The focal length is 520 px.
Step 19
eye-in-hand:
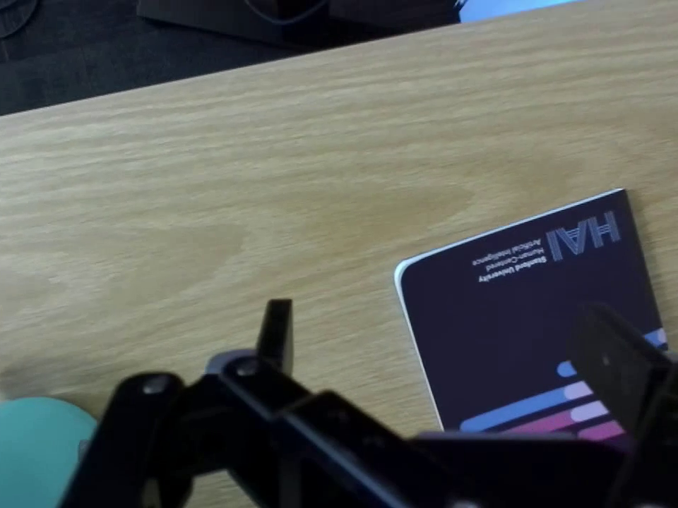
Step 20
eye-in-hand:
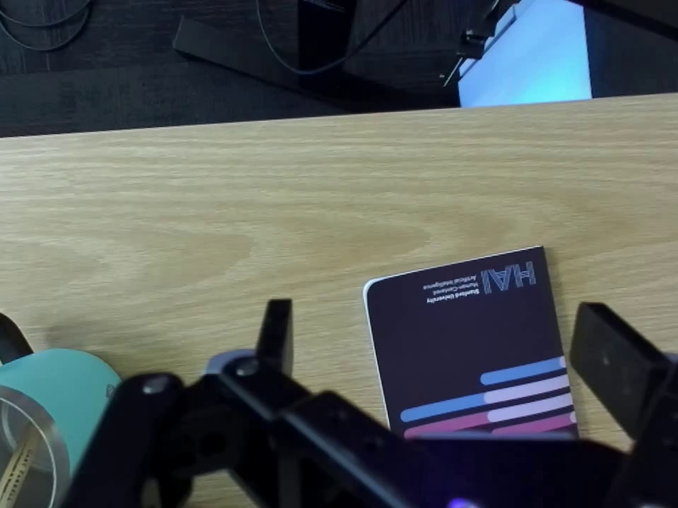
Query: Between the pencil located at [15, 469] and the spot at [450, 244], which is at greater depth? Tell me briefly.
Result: The spot at [450, 244] is the farther one.
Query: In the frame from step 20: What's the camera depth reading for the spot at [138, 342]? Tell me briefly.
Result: I'd say 0.361 meters.
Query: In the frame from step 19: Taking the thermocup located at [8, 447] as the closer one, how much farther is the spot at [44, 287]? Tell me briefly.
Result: 0.052 meters farther.
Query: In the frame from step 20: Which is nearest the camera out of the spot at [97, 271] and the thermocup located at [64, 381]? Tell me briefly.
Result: The thermocup located at [64, 381], it seems.
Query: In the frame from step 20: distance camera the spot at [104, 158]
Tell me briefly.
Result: Around 0.359 meters.
